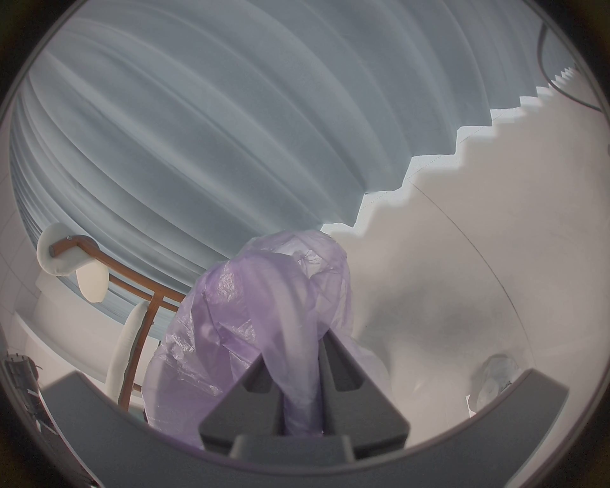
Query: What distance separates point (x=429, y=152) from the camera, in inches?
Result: around 15.3 inches
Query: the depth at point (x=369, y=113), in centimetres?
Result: around 30.8 centimetres
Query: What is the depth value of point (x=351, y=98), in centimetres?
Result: around 26.7 centimetres
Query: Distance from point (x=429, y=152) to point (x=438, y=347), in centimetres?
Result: around 52.0 centimetres
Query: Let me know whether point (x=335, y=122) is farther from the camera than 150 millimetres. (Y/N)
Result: Y
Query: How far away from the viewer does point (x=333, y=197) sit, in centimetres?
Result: around 43.8 centimetres
